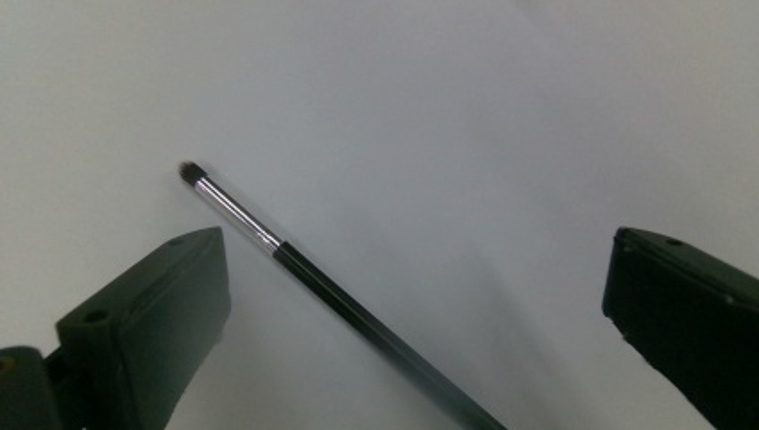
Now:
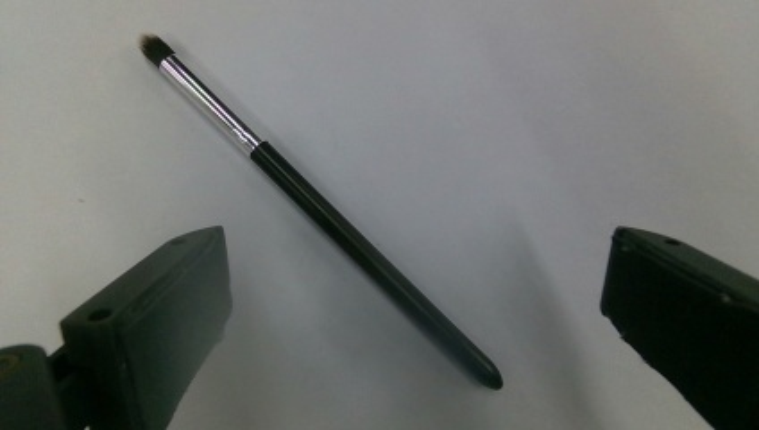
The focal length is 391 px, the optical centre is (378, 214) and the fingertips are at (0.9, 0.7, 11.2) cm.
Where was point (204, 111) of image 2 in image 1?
[232, 220]
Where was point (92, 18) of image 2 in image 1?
[140, 152]
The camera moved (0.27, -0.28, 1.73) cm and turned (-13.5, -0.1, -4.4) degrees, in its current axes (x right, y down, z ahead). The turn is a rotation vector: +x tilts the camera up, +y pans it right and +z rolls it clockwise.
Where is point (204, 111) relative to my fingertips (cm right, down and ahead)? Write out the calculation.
Match in image 1: (232, 220)
Lens distortion: small
With the camera's turn undone = (232, 220) rotated by (13.5, 0.1, 4.4) degrees = (232, 115)
Parallax in x = 232 − 204 = 28 px
Pixels from centre = 232 − 378 = -146 px
Depth = (focal length × move right − pixels from centre × move ahead) / parallax = (391 × 0.27 − (-146) × 1.73) / 28 = (105.57 − (-252.58)) / 28 = 358.15 / 28 = 12.8 cm
Right of the camera = (x − centre x) × depth / focal length = (204 − 378) × 12.8 / 391 = -5.7 cm
Down from the camera = (y − centre y) × depth / focal length = (111 − 214) × 12.8 / 391 = -3.4 cm
From the fingertips = (right, down, depth) − fingertips = (-5.7, -3.4, 12.8) − (0.9, 0.7, 11.2) = (-6.6, -4.1, 1.6) cm
Between the fingers? no
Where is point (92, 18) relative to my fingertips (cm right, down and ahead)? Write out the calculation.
Match in image 1: (140, 152)
Lens distortion: small
With the camera's turn undone = (140, 152) rotated by (13.5, 0.1, 4.4) degrees = (133, 32)
Parallax in x = 133 − 92 = 41 px
Pixels from centre = 133 − 378 = -245 px
Depth = (focal length × move right − pixels from centre × move ahead) / parallax = (391 × 0.27 − (-245) × 1.73) / 41 = (105.57 − (-423.85)) / 41 = 529.42 / 41 = 12.9 cm
Right of the camera ≈ -9.6 cm
Down from the camera ≈ -6.5 cm
From the fingertips = (right, down, depth) − fingertips = (-9.6, -6.5, 12.9) − (0.9, 0.7, 11.2) = (-10.5, -7.2, 1.7) cm
Between the fingers? no
